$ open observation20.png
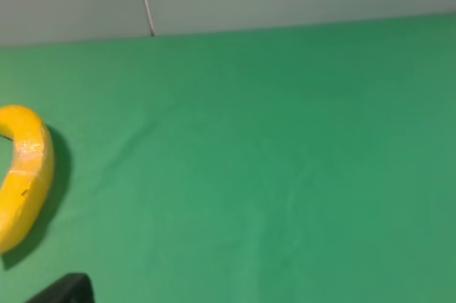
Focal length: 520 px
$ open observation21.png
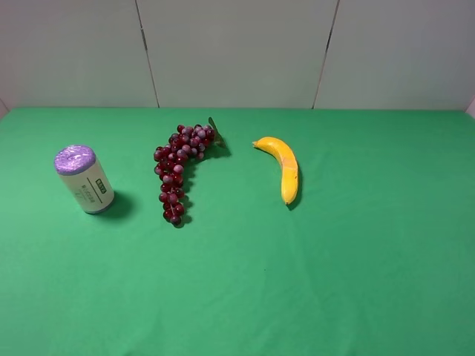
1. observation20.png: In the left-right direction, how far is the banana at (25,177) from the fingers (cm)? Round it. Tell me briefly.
The lateral offset of the banana at (25,177) from the gripper fingertips is 21 centimeters left.
